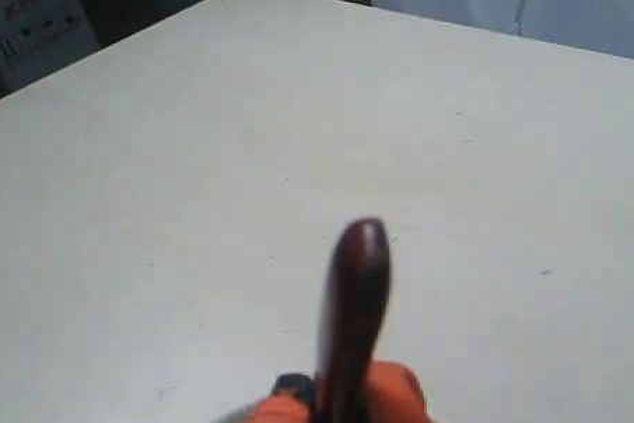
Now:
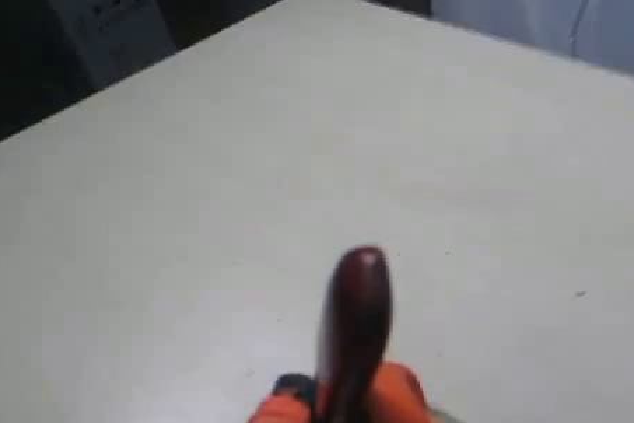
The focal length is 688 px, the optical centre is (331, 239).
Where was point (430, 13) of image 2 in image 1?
[371, 3]
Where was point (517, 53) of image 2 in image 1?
[463, 32]
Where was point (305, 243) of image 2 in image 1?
[243, 232]
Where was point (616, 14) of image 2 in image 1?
out of view
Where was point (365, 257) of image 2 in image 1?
moved
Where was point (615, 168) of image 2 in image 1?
[576, 135]
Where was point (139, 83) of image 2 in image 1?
[58, 83]
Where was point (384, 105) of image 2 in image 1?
[325, 89]
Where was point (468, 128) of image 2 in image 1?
[416, 105]
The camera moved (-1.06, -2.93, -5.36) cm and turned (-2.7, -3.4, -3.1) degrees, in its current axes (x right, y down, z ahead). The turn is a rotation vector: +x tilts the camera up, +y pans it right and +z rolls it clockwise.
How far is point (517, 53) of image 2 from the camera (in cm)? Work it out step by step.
Match in image 1: (463, 32)
Lens distortion: small
With the camera's turn undone = (463, 32) rotated by (2.7, 3.4, 3.1) degrees = (521, 2)
Shift in y = 2 − 53 = -51 px
Pixels from centre = 2 − 239 = -237 px
Depth = (focal length × move down − pixels from centre × move ahead) ÷ shift = (688 × (-2.93) − (-237) × (-5.36)) ÷ (-51) = (-2015.84 − 1270.32) ÷ (-51) = -3286.16 ÷ (-51) = 64.4 cm
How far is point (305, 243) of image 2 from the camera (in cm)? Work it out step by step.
Match in image 1: (243, 232)
Lens distortion: small
With the camera's turn undone = (243, 232) rotated by (2.7, 3.4, 3.1) degrees = (285, 196)
Shift in y = 196 − 243 = -47 px
Pixels from centre = 196 − 239 = -43 px
Depth = (focal length × move down − pixels from centre × move ahead) ÷ shift = (688 × (-2.93) − (-43) × (-5.36)) ÷ (-47) = (-2015.84 − 230.48) ÷ (-47) = -2246.32 ÷ (-47) = 47.8 cm
